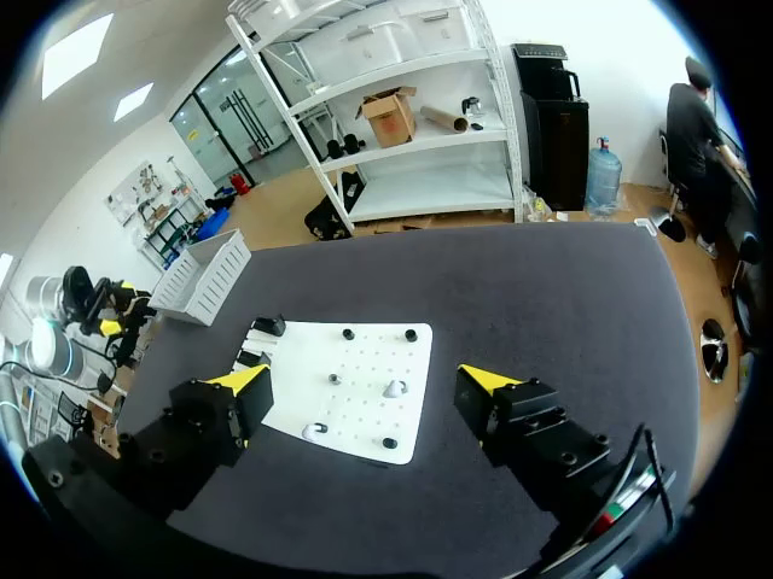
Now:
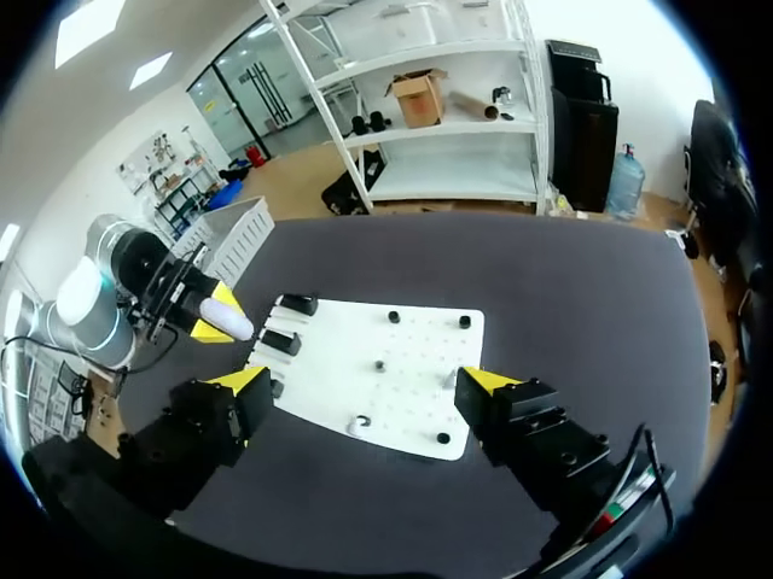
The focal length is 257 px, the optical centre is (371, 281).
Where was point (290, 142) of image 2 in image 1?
[272, 168]
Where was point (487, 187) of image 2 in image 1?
[463, 199]
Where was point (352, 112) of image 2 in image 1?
[328, 136]
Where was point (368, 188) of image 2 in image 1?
[349, 210]
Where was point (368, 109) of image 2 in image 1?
[344, 131]
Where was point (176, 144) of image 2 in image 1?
[162, 174]
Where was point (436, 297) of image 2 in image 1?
[387, 313]
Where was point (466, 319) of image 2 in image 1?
[412, 332]
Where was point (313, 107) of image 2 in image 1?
[291, 134]
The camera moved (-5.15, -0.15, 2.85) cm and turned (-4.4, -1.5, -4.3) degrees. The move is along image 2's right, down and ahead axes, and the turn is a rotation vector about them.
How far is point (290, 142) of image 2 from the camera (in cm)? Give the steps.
Same point in image 1: (272, 168)
Lens distortion: too large to triangulate
Depth ≈ 349.4 cm
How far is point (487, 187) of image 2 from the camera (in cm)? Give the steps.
Same point in image 1: (463, 199)
Lens distortion: too large to triangulate
Depth ≈ 130.7 cm
